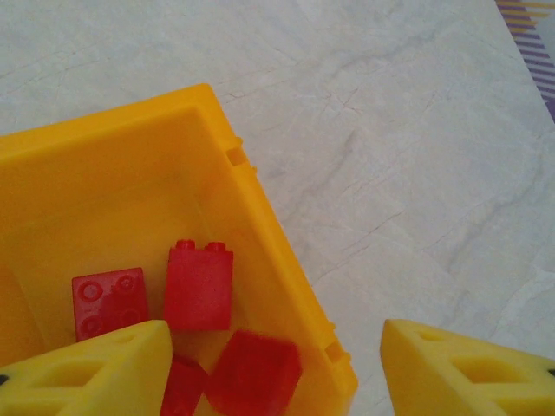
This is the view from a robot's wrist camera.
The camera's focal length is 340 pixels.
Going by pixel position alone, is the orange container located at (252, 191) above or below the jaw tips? The orange container located at (252, 191) appears above the jaw tips in the camera image.
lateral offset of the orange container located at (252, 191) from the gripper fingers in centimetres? Best guess: 0.9 cm left.
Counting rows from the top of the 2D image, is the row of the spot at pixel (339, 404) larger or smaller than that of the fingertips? The row number is larger for the spot at pixel (339, 404).
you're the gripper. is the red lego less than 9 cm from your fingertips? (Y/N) Y
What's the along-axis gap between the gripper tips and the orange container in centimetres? Roughly 6.0 cm ahead of the tips.
